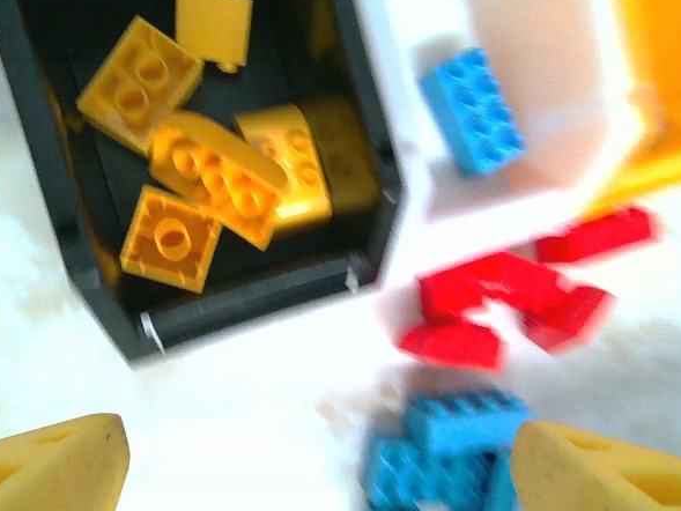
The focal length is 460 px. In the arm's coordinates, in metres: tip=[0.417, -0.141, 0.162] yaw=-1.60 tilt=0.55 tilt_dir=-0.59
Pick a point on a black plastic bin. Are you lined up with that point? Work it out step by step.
Black plastic bin: pixel (250, 296)
Going straight down, the gripper lands at: (230, 342)
Gap right in the picture: about 0.003 m
Gap up in the picture: about 0.025 m
Picture right, in the arm's axes = (cos(yaw), sin(yaw)) = (cos(-1.60), sin(-1.60)) = (-0.029, -1.000)
Picture up, in the arm's axes = (-sin(yaw), cos(yaw)) = (1.000, -0.029)
Move = gap right * picture right + gap up * picture up = 0.003 * (-0.029, -1.000) + 0.025 * (1.000, -0.029) = (0.025, -0.004) m
New position = tip + move = (0.417, -0.141) + (0.025, -0.004) = (0.442, -0.145) m
Distance to move = sqrt(0.025^2 + (-0.004)^2) = 0.025 m
Lined up (within 0.02 m)? 0.025 >= 0.02, so no
